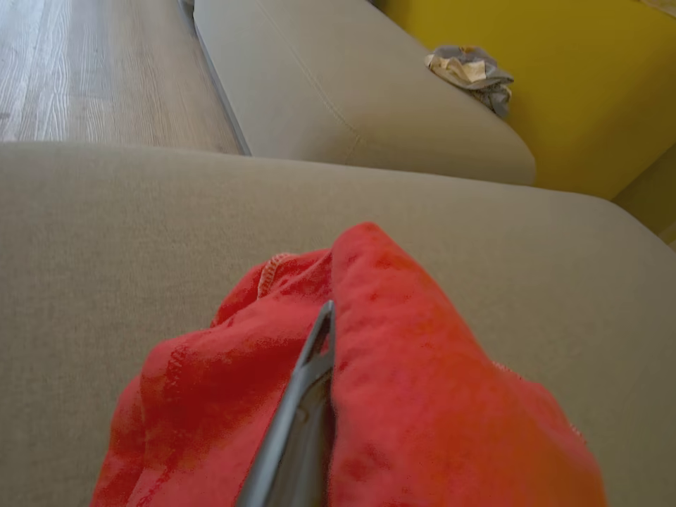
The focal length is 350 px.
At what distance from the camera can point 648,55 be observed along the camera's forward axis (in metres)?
0.630

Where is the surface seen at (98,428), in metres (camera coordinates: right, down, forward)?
(-0.108, 0.079, 0.158)

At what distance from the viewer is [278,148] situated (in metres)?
0.631

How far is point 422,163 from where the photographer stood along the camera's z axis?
591 mm

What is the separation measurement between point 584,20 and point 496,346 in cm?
80.5

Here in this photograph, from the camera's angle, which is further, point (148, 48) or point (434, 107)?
point (148, 48)

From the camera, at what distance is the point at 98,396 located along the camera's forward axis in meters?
0.167

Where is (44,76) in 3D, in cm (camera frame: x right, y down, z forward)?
(-77.5, -46.8, 90.8)

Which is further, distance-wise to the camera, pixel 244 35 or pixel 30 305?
pixel 244 35

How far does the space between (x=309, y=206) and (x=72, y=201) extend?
6.99 inches

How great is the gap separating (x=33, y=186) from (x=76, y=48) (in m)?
1.162

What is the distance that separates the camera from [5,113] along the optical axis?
2.524ft

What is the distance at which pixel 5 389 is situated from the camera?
0.518ft

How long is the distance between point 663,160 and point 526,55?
0.398 m

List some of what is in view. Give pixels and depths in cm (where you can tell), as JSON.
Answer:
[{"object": "crumpled cloth", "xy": [472, 70], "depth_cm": 79.2}, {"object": "yellow cushion", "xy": [563, 92], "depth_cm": 71.8}, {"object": "plain red garment", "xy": [402, 394]}]

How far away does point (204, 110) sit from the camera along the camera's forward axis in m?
1.084

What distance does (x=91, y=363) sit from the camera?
0.176m

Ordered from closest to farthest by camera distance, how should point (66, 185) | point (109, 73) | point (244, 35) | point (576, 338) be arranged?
point (66, 185) < point (576, 338) < point (244, 35) < point (109, 73)
